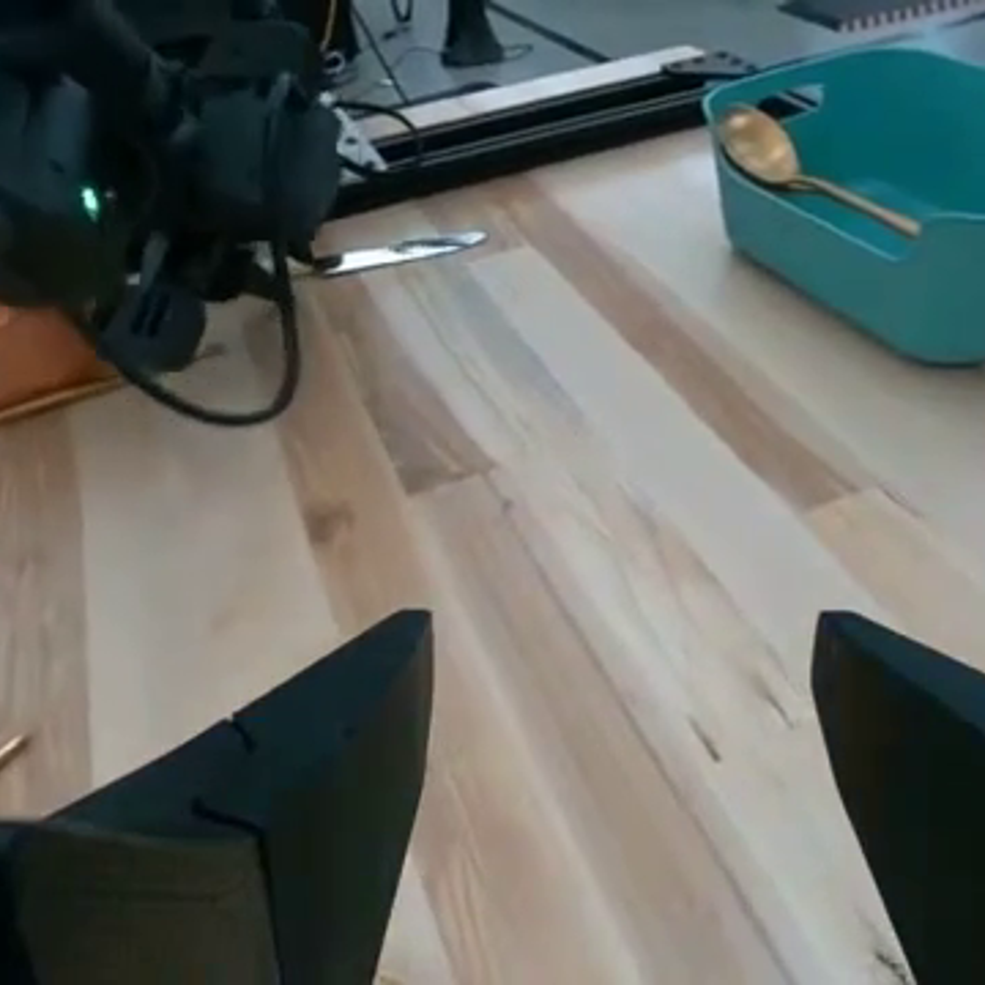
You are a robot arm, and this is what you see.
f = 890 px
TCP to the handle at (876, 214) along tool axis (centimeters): 38.2
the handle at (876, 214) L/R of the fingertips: right
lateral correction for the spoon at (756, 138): right
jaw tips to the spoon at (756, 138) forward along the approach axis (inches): 16.2
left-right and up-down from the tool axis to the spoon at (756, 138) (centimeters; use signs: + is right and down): 9.8, -6.7
